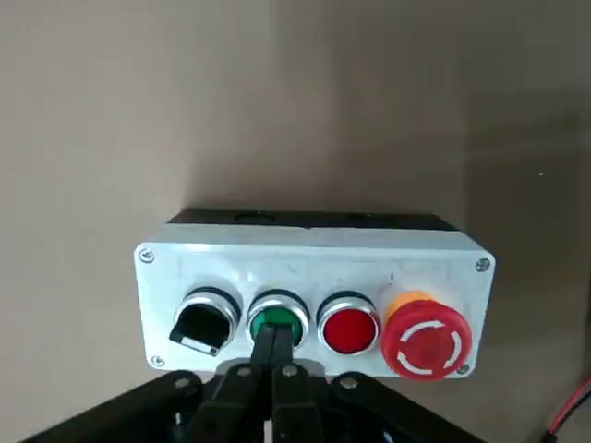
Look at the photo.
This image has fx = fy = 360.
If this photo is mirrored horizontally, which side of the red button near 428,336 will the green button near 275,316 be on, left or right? Right.
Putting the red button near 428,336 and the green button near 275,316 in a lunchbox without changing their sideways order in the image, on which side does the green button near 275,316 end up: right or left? Left.
